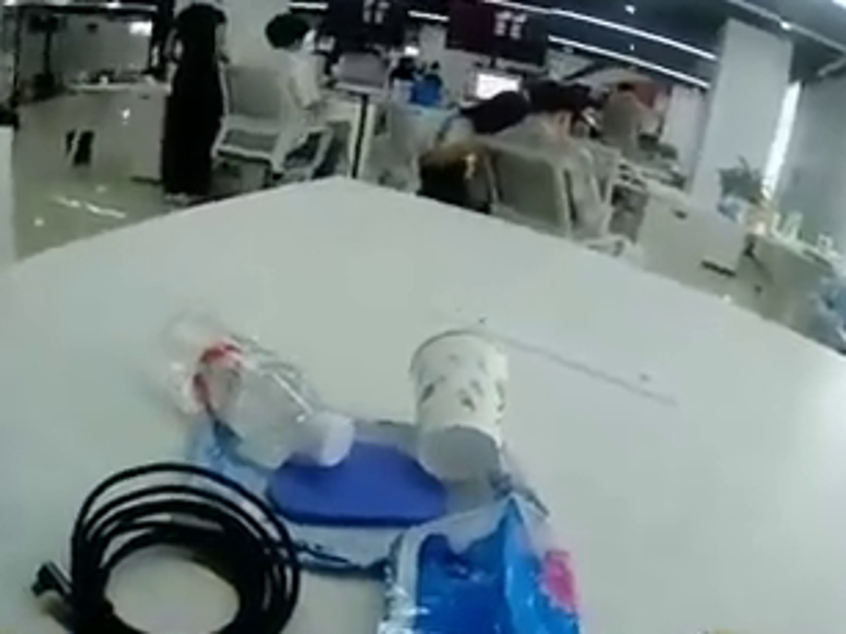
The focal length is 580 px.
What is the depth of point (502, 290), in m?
0.761
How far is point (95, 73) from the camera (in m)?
4.712
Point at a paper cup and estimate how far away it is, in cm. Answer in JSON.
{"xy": [461, 367], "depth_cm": 37.5}
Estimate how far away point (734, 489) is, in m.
0.430
